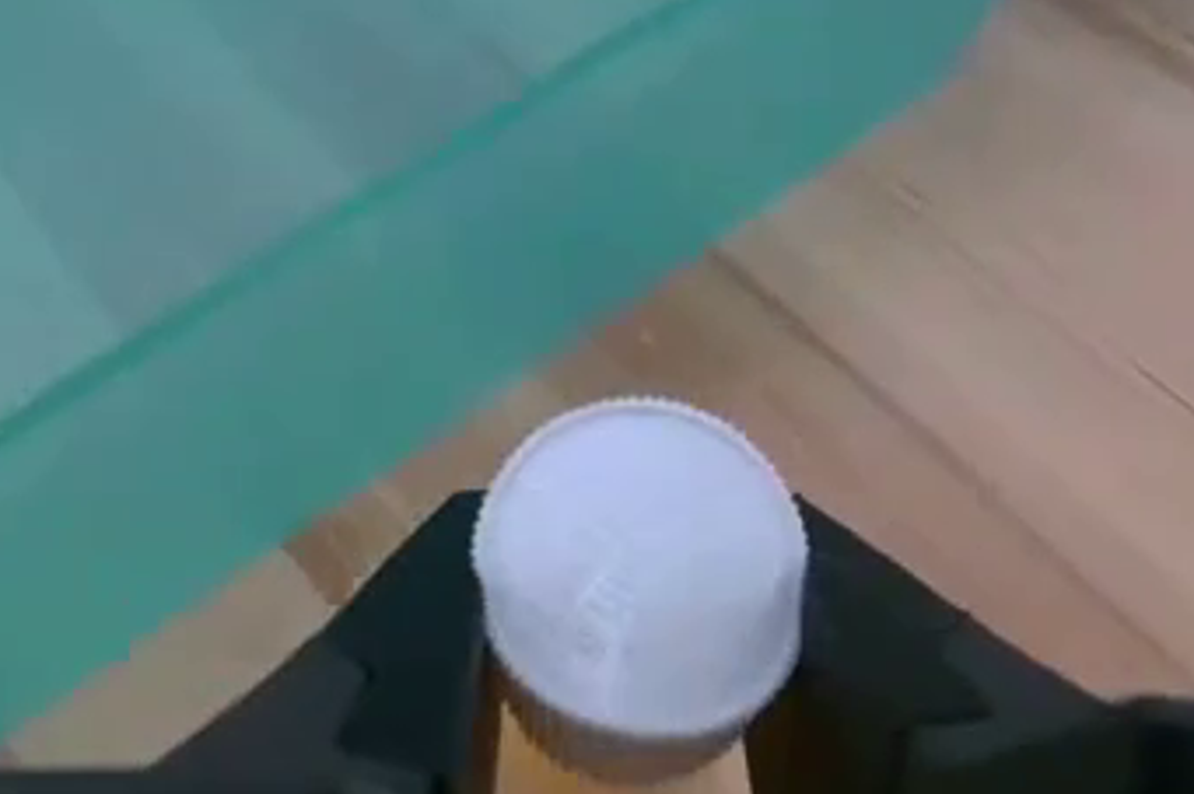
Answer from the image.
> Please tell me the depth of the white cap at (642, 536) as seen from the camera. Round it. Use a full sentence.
Looking through the camera, the white cap at (642, 536) is about 8 cm away.
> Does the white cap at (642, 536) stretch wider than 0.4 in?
yes
